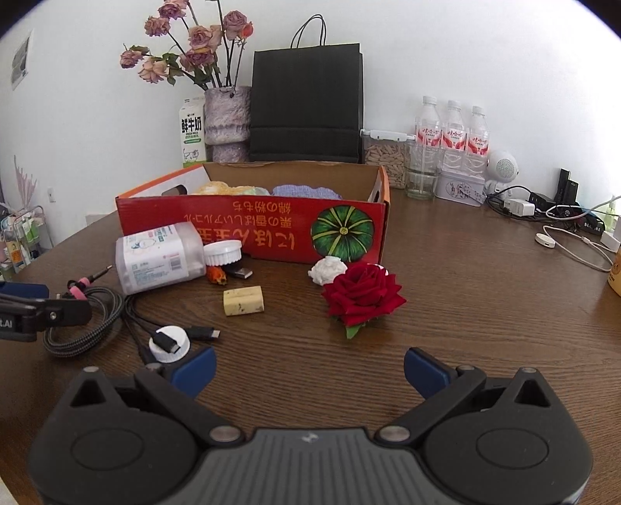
Which has the lower depth value, the red fabric rose at [363, 293] or the cardboard box at [300, 230]?
red fabric rose
i need the depth for the soap at [244, 300]
I need it in centimetres. Digits only.
21.9
What's the red fabric rose at [363, 293]'s width, in centimetres? Digits only.
5.4
